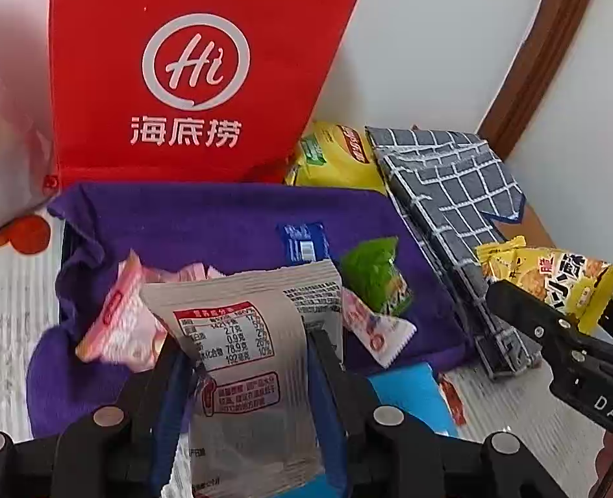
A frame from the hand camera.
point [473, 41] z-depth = 53 cm
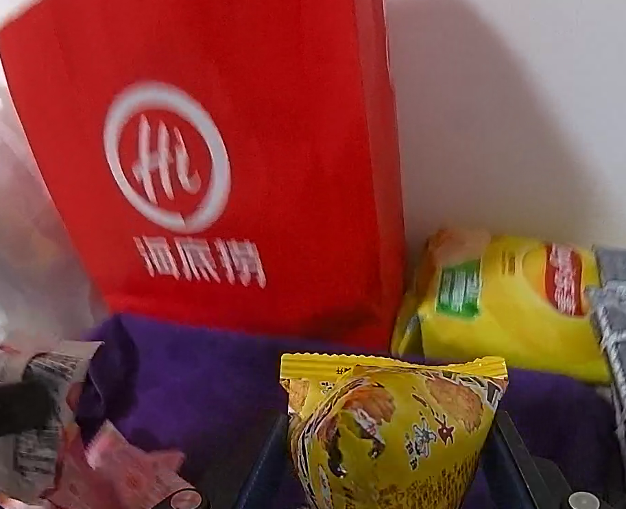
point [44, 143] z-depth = 23 cm
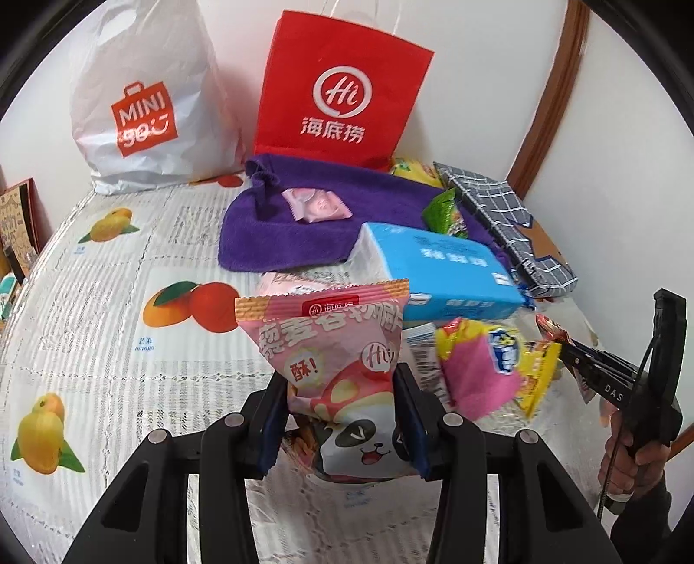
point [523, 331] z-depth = 28 cm
